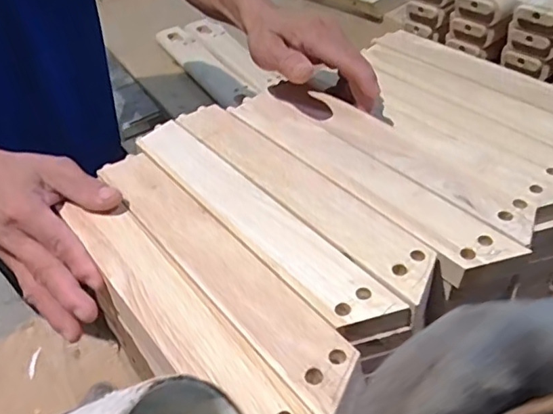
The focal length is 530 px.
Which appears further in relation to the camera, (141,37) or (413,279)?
(141,37)

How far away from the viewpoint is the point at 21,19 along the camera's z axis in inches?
29.19

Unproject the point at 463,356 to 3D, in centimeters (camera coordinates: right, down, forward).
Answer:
(5.5, 4.4, 15.4)

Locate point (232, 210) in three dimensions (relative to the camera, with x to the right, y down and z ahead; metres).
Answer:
(-0.034, 0.003, 0.402)

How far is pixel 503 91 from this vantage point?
0.519 metres

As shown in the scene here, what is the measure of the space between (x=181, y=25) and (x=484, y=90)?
965 millimetres

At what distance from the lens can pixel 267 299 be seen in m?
0.335

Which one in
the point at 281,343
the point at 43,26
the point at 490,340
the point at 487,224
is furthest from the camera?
the point at 43,26

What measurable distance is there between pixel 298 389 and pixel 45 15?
70.3 centimetres

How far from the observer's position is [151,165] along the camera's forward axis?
0.452 meters

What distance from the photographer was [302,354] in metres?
0.303

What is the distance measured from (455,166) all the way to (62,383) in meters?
0.526

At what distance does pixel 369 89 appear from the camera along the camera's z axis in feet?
1.501

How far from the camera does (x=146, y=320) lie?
0.333 m

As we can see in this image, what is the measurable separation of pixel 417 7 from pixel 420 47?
5.68 inches

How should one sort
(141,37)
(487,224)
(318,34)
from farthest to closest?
(141,37)
(318,34)
(487,224)

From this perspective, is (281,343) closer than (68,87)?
Yes

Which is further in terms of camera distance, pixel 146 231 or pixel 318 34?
pixel 318 34

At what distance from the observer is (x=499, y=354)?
148 millimetres

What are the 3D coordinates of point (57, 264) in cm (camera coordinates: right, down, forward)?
(-15.9, 4.1, 38.1)

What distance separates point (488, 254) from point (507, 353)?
213mm

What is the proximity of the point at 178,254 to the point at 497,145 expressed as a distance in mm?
292

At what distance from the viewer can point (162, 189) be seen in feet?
1.400
